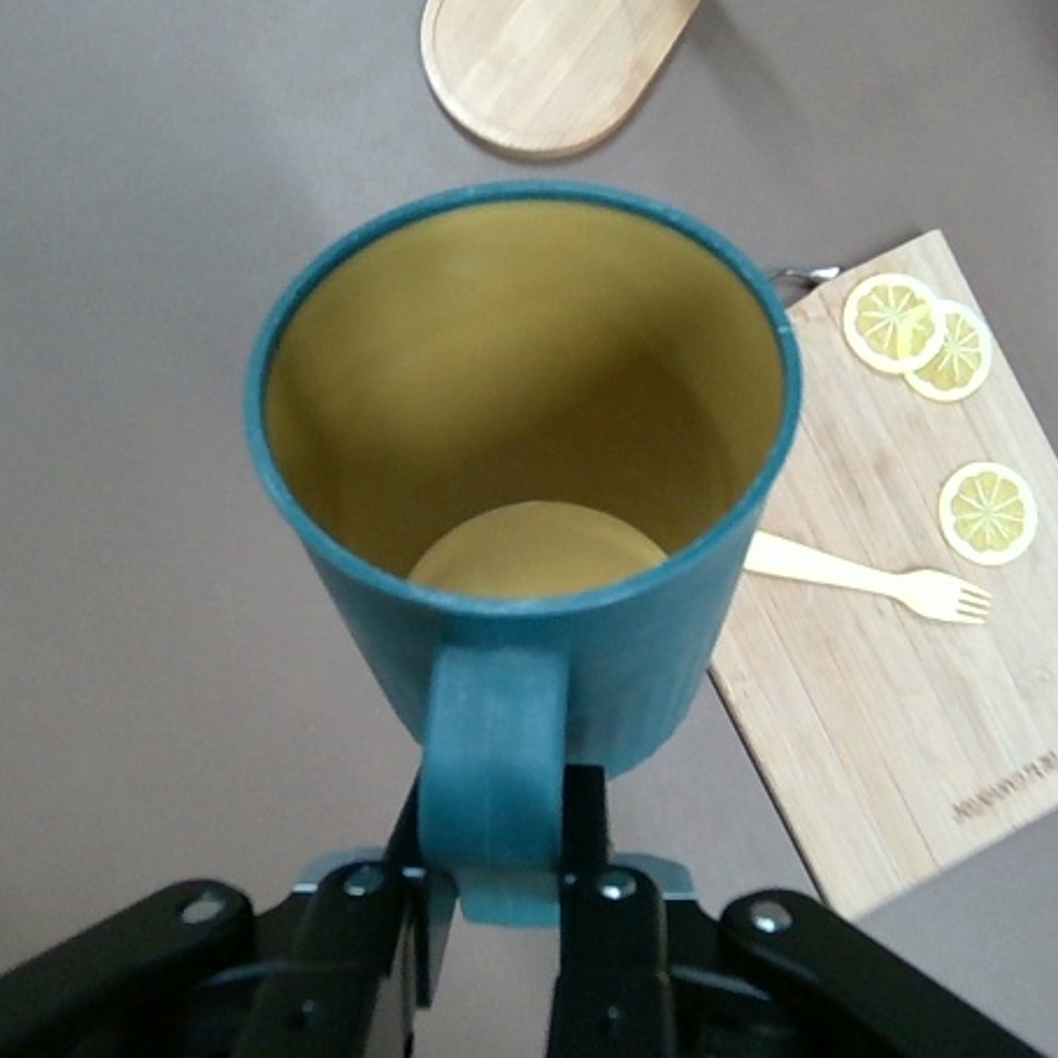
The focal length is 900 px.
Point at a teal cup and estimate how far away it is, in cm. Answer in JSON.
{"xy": [522, 394], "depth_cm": 18.2}
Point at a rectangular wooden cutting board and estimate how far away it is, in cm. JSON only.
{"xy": [910, 738], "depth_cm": 51.3}
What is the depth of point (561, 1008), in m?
0.089
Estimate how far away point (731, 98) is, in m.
0.549
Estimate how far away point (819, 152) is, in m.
0.550
